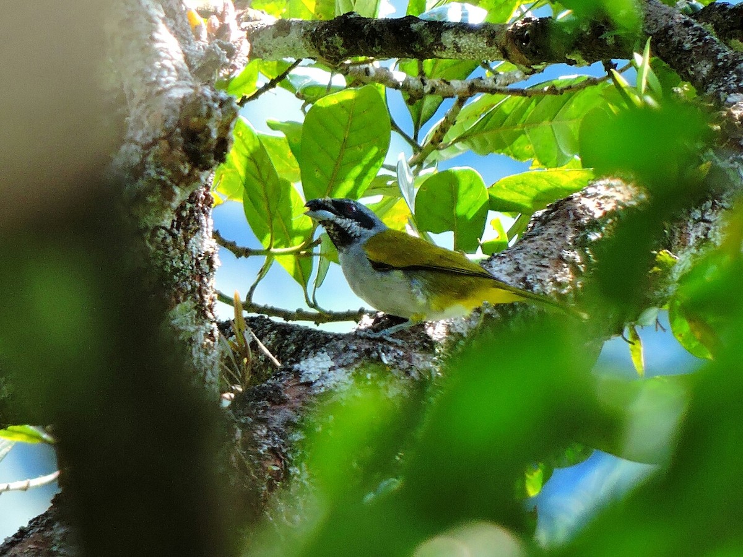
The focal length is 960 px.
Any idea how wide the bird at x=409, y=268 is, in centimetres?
6 centimetres.
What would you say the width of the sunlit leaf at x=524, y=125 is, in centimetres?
5 centimetres.
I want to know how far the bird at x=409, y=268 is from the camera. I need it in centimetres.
68 centimetres.
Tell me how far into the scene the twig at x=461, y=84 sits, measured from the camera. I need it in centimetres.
68 centimetres.
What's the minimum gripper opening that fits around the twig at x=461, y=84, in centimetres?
1 centimetre.
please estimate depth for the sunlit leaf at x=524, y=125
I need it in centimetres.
69 centimetres.
